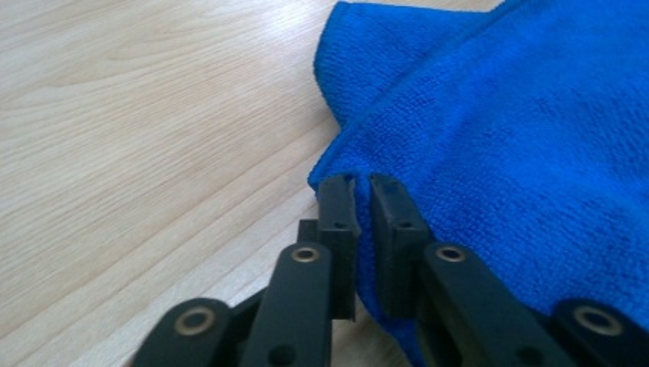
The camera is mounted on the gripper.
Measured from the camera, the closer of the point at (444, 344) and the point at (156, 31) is the point at (444, 344).
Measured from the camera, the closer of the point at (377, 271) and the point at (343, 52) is the point at (377, 271).
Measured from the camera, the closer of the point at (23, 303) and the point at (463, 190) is the point at (463, 190).
